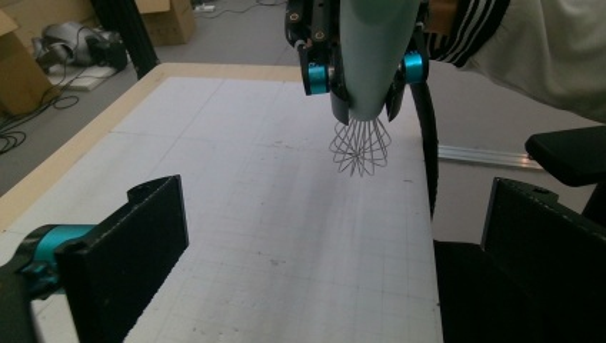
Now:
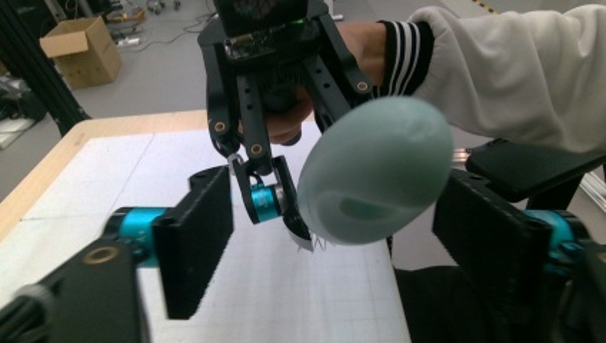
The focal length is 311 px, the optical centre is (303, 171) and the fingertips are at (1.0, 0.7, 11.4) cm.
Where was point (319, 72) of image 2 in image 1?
out of view
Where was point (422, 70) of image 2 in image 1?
[494, 21]
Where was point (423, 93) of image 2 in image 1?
[491, 47]
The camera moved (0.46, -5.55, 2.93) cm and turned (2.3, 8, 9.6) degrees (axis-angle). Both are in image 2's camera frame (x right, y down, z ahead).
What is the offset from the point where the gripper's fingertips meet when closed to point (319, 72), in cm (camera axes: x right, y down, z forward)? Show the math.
Match in image 1: out of view, so can't triangulate
Depth by eye ≈ 17.2 cm
Right of the camera = (x − centre x) × depth / focal length = (319 − 303) × 17.2 / 311 = 0.9 cm
Down from the camera = (y − centre y) × depth / focal length = (72 − 171) × 17.2 / 311 = -5.5 cm
From the fingertips = (right, down, depth) − fingertips = (0.9, -5.5, 17.2) − (1.0, 0.7, 11.4) = (-0.1, -6.2, 5.8) cm
Between the fingers? no
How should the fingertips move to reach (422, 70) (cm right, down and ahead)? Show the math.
Match in image 1: (494, 21)
Lens distortion: small
Corrected for the turn = (494, 21) rotated by (-2.3, -8, -9.6) degrees = (412, 21)
Parallax in y = 21 − 70 = -49 px
Pixels from centre = 21 − 171 = -150 px
Depth = (focal length × move down − pixels from centre × move ahead) / parallax = (311 × (-5.55) − (-150) × 2.93) / (-49) = (-1726.05 − (-439.5)) / (-49) = -1286.55 / (-49) = 26.3 cm
Right of the camera = (x − centre x) × depth / focal length = (422 − 303) × 26.3 / 311 = 10.1 cm
Down from the camera = (y − centre y) × depth / focal length = (70 − 171) × 26.3 / 311 = -8.5 cm
From the fingertips = (right, down, depth) − fingertips = (10.1, -8.5, 26.3) − (1.0, 0.7, 11.4) = (9.1, -9.2, 14.9) cm
Between the fingers? no
